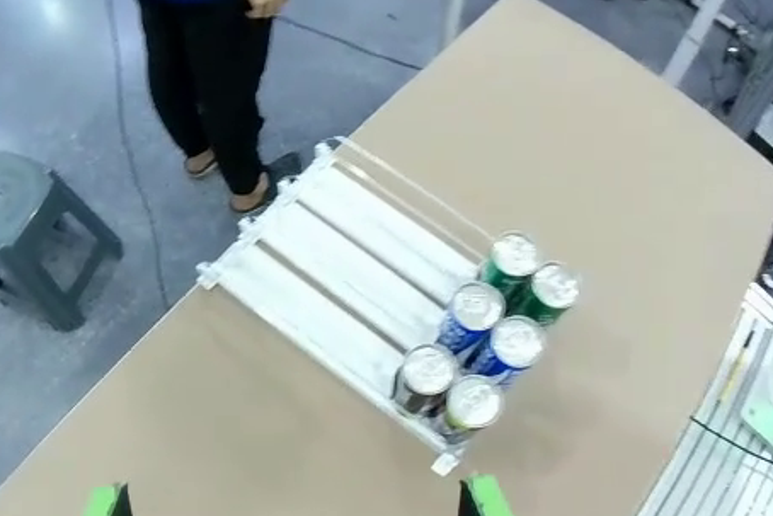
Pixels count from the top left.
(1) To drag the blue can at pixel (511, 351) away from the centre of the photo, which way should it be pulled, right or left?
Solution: right
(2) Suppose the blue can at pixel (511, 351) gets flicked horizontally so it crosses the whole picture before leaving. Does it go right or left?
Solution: left
